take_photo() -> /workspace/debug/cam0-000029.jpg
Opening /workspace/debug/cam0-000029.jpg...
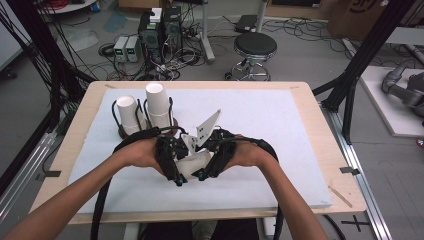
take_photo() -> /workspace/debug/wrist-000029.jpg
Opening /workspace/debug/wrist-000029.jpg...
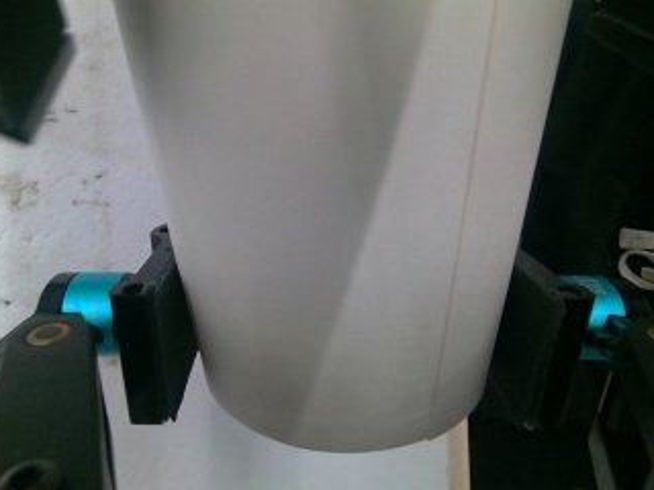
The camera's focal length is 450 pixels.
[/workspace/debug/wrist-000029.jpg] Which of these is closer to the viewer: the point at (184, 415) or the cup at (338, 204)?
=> cup at (338, 204)
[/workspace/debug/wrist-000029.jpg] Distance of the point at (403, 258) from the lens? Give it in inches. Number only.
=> 2.0
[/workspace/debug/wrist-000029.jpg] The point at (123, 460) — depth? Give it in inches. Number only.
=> 6.6
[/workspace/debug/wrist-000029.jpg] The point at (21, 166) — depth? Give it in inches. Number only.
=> 6.3
